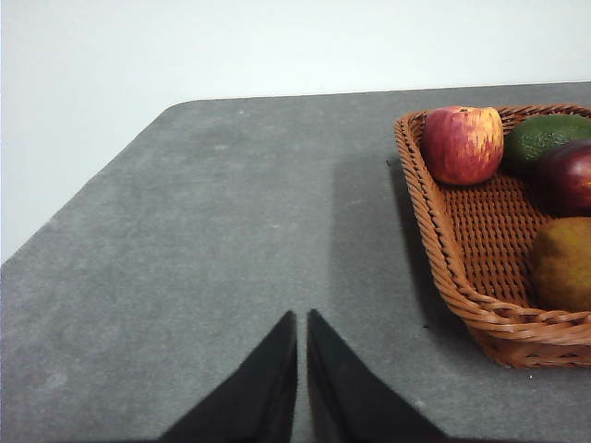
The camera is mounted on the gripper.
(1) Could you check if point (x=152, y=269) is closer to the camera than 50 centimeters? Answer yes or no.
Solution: Yes
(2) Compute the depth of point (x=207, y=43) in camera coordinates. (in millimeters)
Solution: About 677 millimeters
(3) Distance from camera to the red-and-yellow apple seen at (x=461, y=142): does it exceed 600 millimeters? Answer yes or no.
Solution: No
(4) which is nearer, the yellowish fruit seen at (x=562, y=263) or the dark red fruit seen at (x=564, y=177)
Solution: The yellowish fruit
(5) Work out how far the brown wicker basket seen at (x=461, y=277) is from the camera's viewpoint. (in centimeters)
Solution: About 21.4 centimeters
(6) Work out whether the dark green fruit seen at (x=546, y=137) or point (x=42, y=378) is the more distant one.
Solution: The dark green fruit seen at (x=546, y=137)
